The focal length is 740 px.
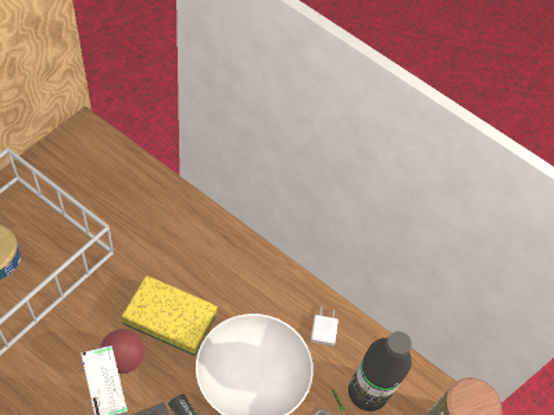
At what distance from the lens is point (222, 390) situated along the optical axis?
1.006 meters

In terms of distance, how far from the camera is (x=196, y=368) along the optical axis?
0.980 meters

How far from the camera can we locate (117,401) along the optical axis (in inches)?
32.43

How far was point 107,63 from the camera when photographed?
249.1cm

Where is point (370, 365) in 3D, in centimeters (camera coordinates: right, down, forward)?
(11.8, 20.2, 92.0)

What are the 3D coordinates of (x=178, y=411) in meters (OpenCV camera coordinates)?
(-0.132, 0.273, 0.966)

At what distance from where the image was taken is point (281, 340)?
1043mm

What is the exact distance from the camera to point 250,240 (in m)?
1.153

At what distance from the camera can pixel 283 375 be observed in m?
1.029

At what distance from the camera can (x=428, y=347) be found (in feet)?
5.064

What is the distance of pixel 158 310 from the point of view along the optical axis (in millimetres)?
1040
